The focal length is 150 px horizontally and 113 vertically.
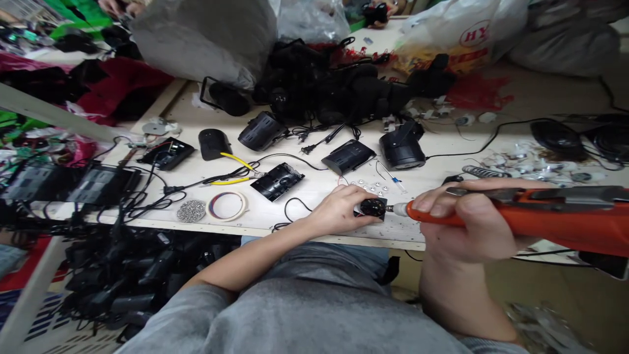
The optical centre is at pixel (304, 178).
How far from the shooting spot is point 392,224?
0.34 m

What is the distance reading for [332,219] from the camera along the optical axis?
24.5 cm

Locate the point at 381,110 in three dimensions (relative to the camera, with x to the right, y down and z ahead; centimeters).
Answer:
(20.5, -23.8, 40.5)

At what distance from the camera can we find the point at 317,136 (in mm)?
436

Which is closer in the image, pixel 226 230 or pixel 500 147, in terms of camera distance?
pixel 226 230

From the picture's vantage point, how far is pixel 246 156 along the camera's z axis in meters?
0.42

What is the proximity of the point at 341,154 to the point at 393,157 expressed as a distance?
4.50 inches

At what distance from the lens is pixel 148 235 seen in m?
0.71

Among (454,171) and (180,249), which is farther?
(180,249)

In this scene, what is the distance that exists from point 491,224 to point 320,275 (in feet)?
0.82

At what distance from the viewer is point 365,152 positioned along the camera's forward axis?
37.5 centimetres

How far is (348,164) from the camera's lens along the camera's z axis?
35.8 centimetres

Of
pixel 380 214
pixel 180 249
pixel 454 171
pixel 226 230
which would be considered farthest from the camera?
pixel 180 249

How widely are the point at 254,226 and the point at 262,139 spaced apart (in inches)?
10.50

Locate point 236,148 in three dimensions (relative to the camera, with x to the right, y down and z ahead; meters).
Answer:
(-0.191, -0.112, 0.436)

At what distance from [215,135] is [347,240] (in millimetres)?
476

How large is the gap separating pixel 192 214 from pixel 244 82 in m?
0.49

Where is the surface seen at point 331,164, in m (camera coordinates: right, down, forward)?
(0.067, -0.045, 0.369)

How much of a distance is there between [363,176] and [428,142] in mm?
227

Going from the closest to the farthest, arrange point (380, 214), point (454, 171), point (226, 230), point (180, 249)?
point (380, 214) < point (226, 230) < point (454, 171) < point (180, 249)

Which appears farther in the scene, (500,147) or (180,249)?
(180,249)

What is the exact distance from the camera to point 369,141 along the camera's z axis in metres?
0.42

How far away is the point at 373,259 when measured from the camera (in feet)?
1.34
